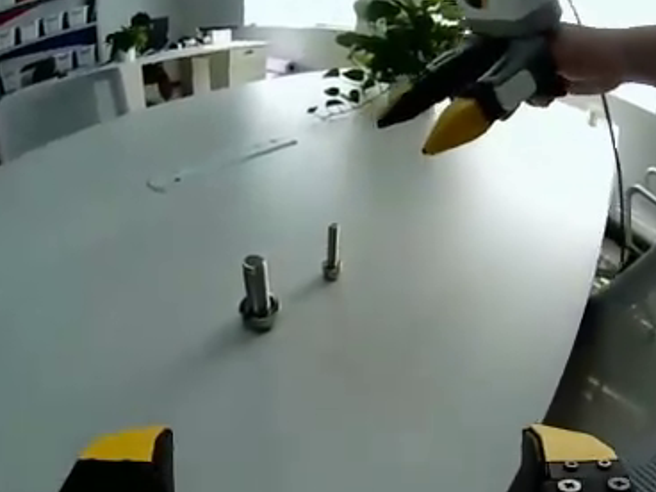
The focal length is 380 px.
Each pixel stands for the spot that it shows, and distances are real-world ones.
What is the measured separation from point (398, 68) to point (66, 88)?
97.0 centimetres

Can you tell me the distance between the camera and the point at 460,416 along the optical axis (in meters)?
0.255

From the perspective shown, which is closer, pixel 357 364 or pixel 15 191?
pixel 357 364

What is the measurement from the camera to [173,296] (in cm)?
35.3

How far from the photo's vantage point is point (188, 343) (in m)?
0.306

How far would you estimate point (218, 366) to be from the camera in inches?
11.36

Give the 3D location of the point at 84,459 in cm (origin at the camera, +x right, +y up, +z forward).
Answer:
(-6.8, -5.7, 7.6)

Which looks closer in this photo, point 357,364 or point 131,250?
point 357,364

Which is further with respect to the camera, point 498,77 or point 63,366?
point 63,366

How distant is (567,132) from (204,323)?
1.293m

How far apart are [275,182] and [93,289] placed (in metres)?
0.315

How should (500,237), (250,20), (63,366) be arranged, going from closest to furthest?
1. (63,366)
2. (500,237)
3. (250,20)

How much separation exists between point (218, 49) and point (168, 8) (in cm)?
254.4

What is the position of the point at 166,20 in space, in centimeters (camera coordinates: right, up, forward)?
(-171.3, 242.5, 324.0)

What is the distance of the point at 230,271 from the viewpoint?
1.278 feet

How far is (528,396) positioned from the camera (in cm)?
26.7

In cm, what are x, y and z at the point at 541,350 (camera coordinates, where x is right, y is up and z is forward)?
(20.3, -9.7, 30.9)

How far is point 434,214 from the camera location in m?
0.510

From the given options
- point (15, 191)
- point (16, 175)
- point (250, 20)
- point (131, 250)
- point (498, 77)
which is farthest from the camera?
point (250, 20)

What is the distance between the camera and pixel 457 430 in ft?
0.803

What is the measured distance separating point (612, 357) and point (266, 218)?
442mm

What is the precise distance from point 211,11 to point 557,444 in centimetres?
538.8

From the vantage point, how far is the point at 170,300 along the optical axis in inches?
13.75
